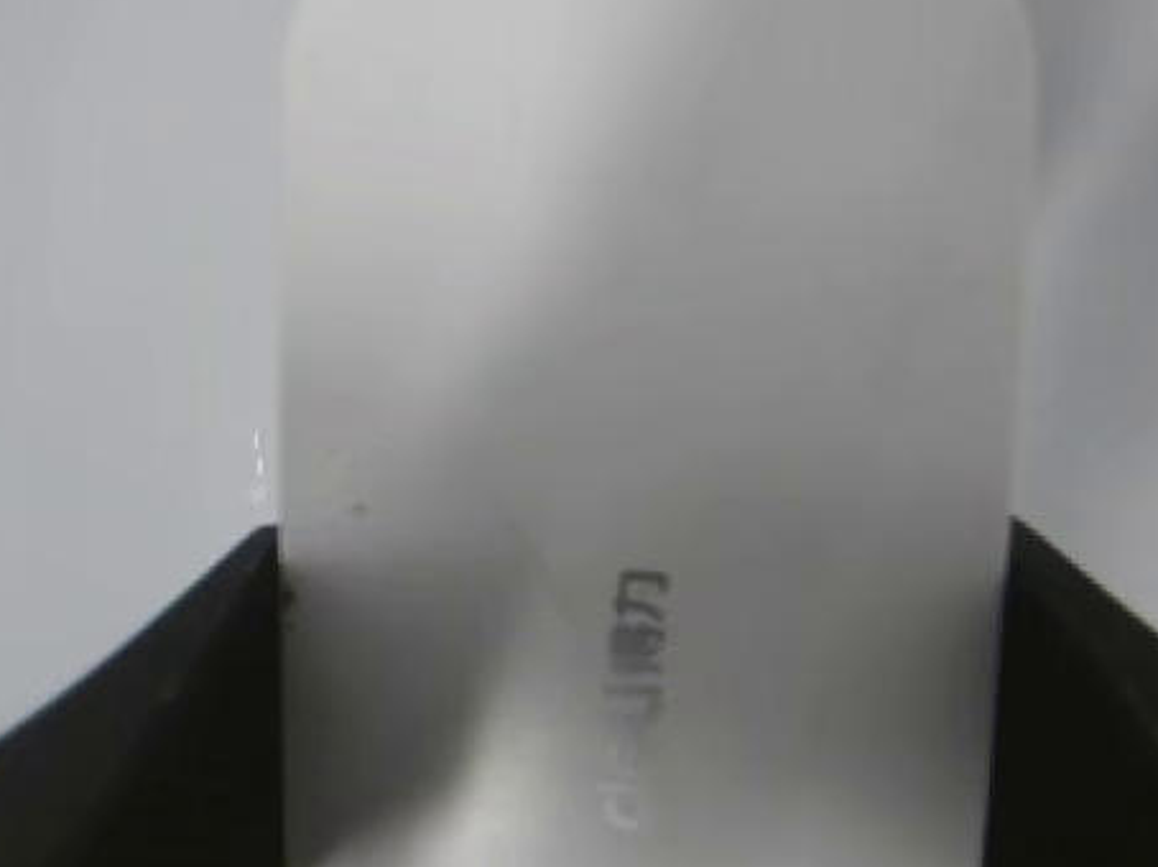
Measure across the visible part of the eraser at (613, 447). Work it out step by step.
Actual size: about 6.2 cm
Edge pixels: (281, 440), (1007, 457)
Apparent size = sqrt((1007 - 281)^2 + (457 - 440)^2) = 726 px
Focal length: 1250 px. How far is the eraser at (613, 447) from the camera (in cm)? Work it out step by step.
Distance from the camera = focal length * actual size / apparent size = 1250 * 6.2 / 726 = 10.7 cm
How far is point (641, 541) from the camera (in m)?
0.107
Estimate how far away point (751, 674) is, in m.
0.108
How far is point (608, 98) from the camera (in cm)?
10.3
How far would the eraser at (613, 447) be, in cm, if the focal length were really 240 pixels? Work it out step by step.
Distance from the camera = focal length * actual size / apparent size = 240 * 6.2 / 726 = 2.0 cm
